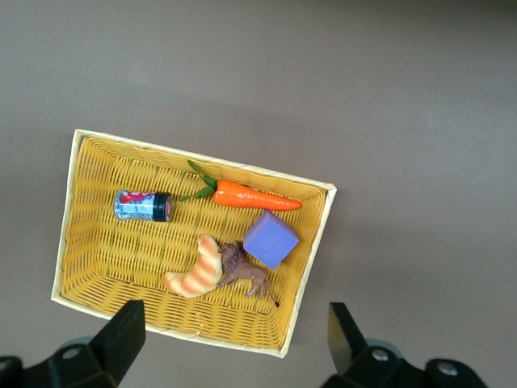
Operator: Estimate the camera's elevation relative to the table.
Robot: 521 millimetres.
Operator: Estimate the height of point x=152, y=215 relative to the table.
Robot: 53 millimetres.
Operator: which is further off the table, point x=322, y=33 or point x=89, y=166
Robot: Point x=89, y=166.
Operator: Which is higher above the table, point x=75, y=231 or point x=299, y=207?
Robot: Point x=75, y=231.
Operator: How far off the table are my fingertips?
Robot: 367 millimetres.
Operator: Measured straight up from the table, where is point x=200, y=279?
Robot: 37 millimetres.
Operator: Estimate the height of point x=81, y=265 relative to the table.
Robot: 26 millimetres.
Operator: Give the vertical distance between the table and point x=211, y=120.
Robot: 0 millimetres.
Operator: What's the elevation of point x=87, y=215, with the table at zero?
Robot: 29 millimetres.
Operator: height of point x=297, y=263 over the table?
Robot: 40 millimetres.
